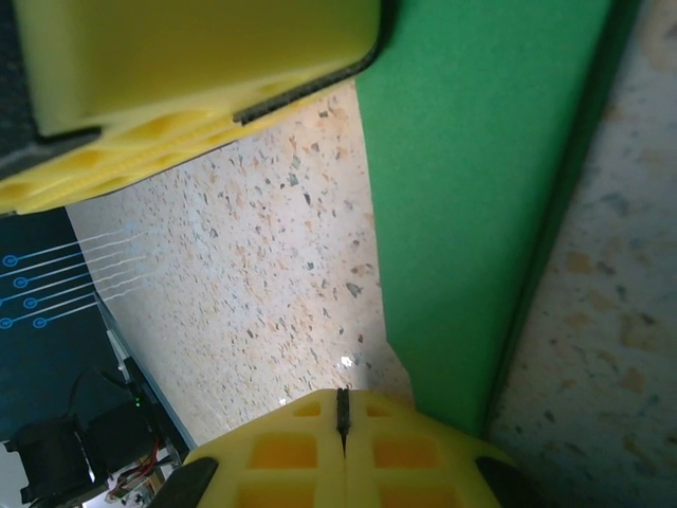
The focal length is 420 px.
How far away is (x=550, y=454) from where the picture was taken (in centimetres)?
6.0

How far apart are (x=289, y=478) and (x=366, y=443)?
1.5 cm

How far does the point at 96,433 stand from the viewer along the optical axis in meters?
0.430

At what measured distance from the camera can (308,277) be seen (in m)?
0.098

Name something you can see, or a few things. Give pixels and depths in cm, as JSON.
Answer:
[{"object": "paper", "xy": [477, 212], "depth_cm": 5.5}]

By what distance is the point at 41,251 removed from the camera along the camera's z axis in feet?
2.078

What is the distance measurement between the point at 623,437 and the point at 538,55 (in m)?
0.046

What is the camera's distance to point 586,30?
0.038 meters

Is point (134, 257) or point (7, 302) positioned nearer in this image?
point (134, 257)

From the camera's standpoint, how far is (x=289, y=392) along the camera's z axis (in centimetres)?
13.4

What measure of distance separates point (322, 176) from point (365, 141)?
0.62 inches

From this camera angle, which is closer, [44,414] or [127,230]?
[127,230]

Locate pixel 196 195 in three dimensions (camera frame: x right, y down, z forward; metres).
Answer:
(-0.049, -0.021, 0.140)

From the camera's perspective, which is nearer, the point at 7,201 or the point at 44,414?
the point at 7,201

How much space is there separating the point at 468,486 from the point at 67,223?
0.742m

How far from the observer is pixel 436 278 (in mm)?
65

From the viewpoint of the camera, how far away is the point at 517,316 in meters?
0.057

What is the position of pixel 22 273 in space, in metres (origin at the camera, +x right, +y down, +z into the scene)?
(-0.485, 0.023, 0.627)
